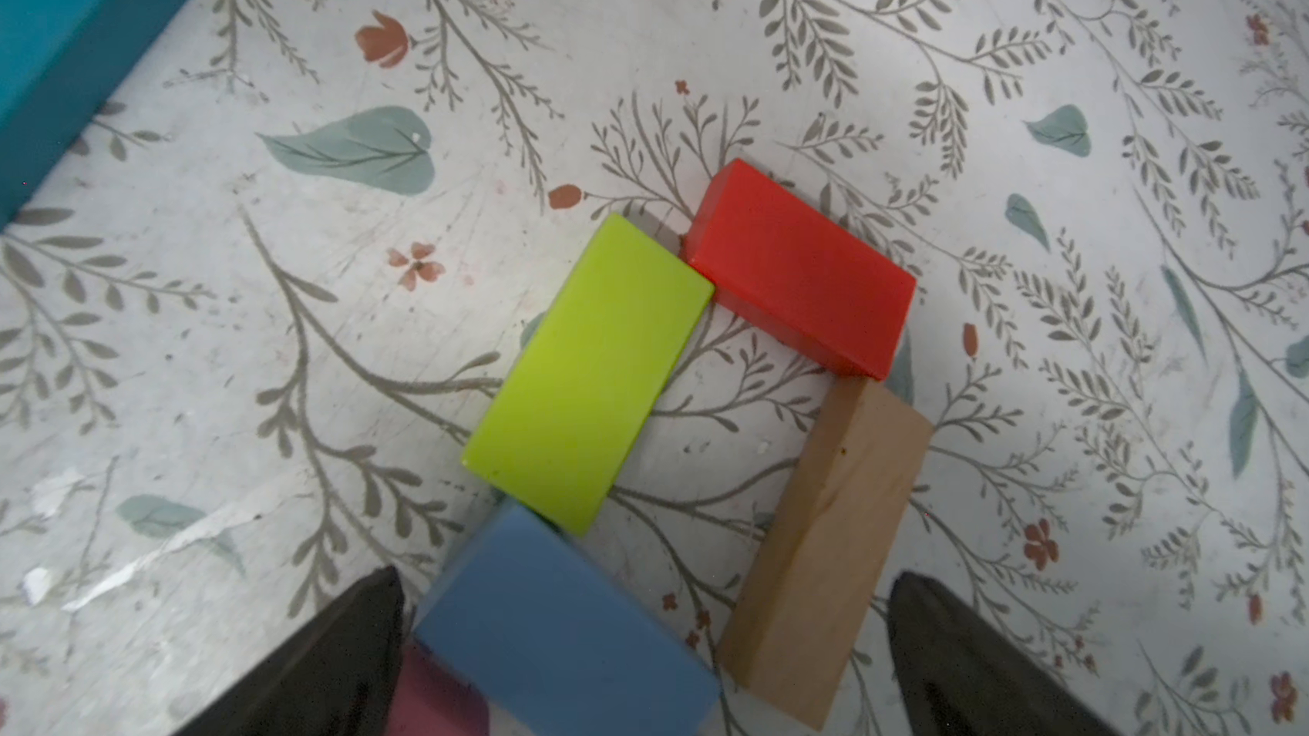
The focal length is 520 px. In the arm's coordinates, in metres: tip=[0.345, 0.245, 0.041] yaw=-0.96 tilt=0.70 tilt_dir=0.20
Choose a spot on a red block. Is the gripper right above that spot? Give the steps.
Red block: at (800, 280)
Going straight down, the gripper lands at: (617, 557)
Offset right in the image: about 0.041 m
Offset up in the image: about 0.063 m
Image right, in the arm's axes = (cos(yaw), sin(yaw)) = (cos(-0.96), sin(-0.96)) = (0.574, -0.819)
Image up, in the arm's axes = (-sin(yaw), cos(yaw)) = (0.819, 0.574)
Move = offset right * image right + offset up * image up = 0.041 * (0.574, -0.819) + 0.063 * (0.819, 0.574) = (0.075, 0.003) m
New position = tip + move = (0.345, 0.245) + (0.075, 0.003) = (0.420, 0.248) m
Length of the move = sqrt(0.075^2 + 0.003^2) = 0.075 m
Lined up (within 0.02 m)? 0.075 >= 0.02, so no
